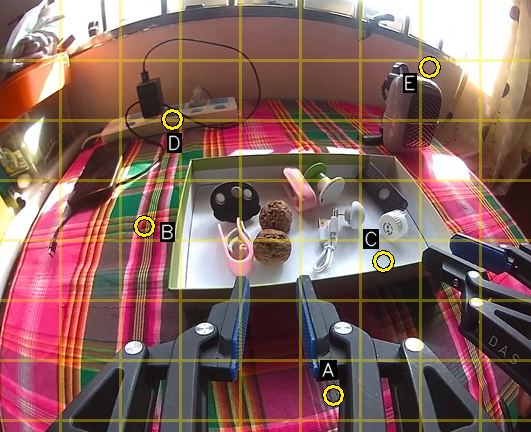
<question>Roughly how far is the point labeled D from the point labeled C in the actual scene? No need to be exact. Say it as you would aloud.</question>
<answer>Thirty-seven centimetres.</answer>
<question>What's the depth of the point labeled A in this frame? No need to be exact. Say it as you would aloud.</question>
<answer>Twelve centimetres.</answer>
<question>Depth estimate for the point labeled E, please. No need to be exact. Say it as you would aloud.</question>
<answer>Forty-three centimetres.</answer>
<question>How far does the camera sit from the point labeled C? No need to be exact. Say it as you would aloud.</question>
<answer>Nineteen centimetres.</answer>
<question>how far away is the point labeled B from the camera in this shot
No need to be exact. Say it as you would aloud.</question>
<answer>Twenty-two centimetres.</answer>
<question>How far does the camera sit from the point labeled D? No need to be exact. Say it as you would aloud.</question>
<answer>Thirty-six centimetres.</answer>
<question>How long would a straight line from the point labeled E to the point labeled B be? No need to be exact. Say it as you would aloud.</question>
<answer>Seventy-four centimetres.</answer>
